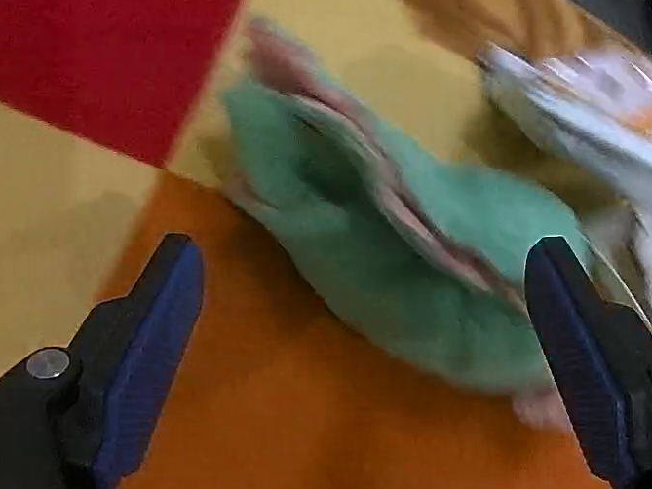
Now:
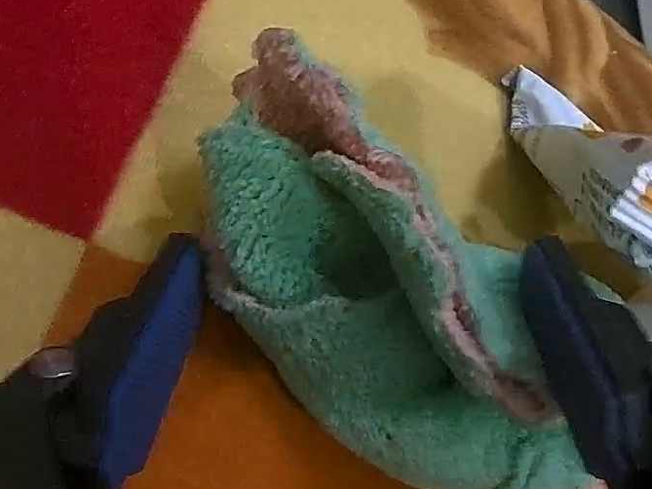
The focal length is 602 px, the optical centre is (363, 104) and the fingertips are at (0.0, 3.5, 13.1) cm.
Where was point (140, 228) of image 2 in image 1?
[200, 157]
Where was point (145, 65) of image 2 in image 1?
[193, 49]
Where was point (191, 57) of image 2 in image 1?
[228, 44]
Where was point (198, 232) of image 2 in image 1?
[231, 162]
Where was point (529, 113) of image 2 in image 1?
[501, 78]
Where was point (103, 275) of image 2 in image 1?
[171, 191]
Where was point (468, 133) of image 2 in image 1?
[449, 92]
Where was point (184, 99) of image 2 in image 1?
[225, 72]
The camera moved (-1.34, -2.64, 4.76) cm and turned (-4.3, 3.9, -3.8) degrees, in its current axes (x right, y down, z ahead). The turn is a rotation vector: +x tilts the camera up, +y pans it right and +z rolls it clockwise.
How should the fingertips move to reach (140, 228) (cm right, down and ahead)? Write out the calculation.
In image 1: (200, 157)
Lens distortion: large, but it mostly cancels out here
With the camera's turn undone = (200, 157) rotated by (4.3, -3.9, 3.8) degrees = (154, 100)
Disparity in y = 100 - 228 = -128 px
Pixels from centre = 100 - 104 = -4 px
Depth = (focal length * move down - pixels from centre * move ahead) / disparity = (602 * (-2.64) - (-4) * 4.76) / (-128) = (-1589.28 - (-19.04)) / (-128) = -1570.24 / (-128) = 12.3 cm
Right of the camera: about -4.8 cm
Down from the camera: about 2.7 cm
Offset = (right, down, depth) - fingertips = (-4.8, 2.7, 12.3) - (0.0, 3.5, 13.1) = (-4.8, -0.8, -0.8) cm
Would closing now pinch that exact spot? maybe
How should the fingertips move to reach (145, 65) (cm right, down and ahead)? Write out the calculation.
In image 1: (193, 49)
Lens distortion: small
With the camera's turn undone = (193, 49) rotated by (4.3, -3.9, 3.8) degrees = (151, -12)
Disparity in y = -12 - 65 = -77 px
Pixels from centre = -12 - 104 = -116 px
Depth = (focal length * move down - pixels from centre * move ahead) / disparity = (602 * (-2.64) - (-116) * 4.76) / (-77) = (-1589.28 - (-552.16)) / (-77) = -1037.12 / (-77) = 13.5 cm
Right of the camera: about -5.1 cm
Down from the camera: about -0.9 cm
Offset = (right, down, depth) - fingertips = (-5.1, -0.9, 13.5) - (0.0, 3.5, 13.1) = (-5.1, -4.4, 0.4) cm
Would closing now pinch that exact spot? no
